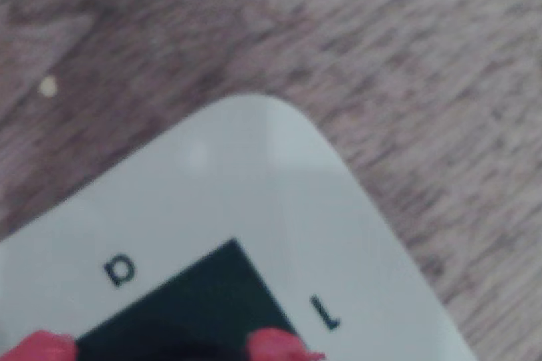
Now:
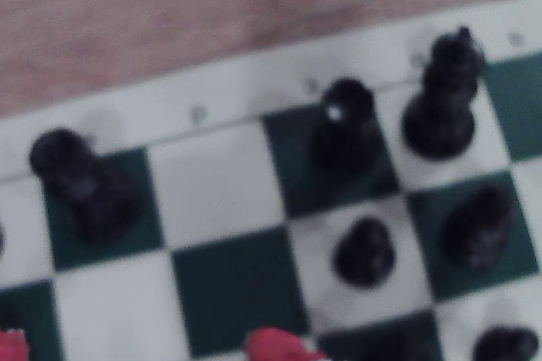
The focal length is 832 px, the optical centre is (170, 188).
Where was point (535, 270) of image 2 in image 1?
out of view
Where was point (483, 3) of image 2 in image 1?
[44, 210]
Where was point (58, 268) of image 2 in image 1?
out of view
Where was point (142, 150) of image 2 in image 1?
out of view
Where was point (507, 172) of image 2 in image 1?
out of view
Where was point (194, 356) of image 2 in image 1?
out of view
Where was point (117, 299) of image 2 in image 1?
out of view
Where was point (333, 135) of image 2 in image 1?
out of view
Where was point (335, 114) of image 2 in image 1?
out of view
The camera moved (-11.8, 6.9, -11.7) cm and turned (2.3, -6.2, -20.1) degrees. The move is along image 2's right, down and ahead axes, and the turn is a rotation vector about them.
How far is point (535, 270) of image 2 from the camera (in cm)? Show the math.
In image 1: out of view, so can't triangulate
Depth ≈ 23.3 cm
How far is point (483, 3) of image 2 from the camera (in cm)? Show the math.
In image 1: (44, 210)
Lens distortion: too large to triangulate
Depth ≈ 26.5 cm
